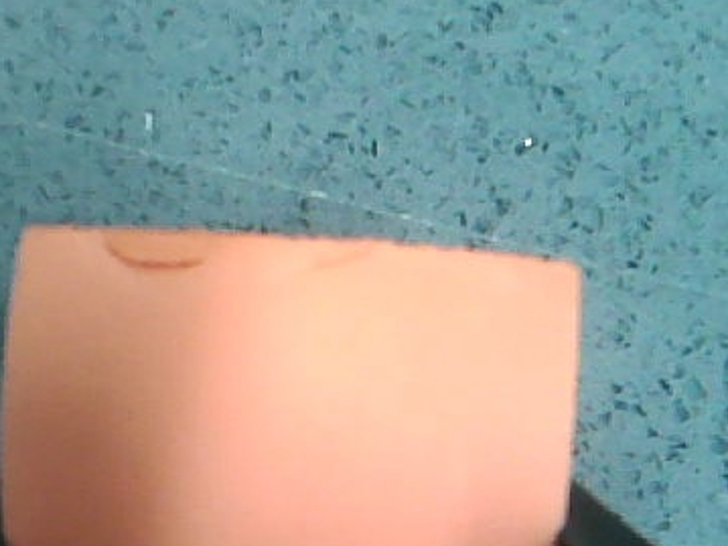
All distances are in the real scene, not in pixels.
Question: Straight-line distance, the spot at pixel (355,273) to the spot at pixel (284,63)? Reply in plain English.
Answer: The Euclidean distance from the spot at pixel (355,273) to the spot at pixel (284,63) measures 9.0 centimetres.

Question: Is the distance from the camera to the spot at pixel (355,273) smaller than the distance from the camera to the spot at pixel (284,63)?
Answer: yep

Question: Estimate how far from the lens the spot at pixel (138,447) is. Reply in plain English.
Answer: The spot at pixel (138,447) sits 9.3 centimetres from the camera.

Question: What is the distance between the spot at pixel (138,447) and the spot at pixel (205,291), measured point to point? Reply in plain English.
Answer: The Euclidean distance from the spot at pixel (138,447) to the spot at pixel (205,291) measures 1.6 centimetres.

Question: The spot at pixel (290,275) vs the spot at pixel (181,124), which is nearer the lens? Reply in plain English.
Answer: In the comparison between the spot at pixel (290,275) and the spot at pixel (181,124), the closer to the camera is the spot at pixel (290,275).

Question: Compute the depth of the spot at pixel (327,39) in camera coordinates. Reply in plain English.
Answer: The camera depth at the spot at pixel (327,39) is 18.2 centimetres.

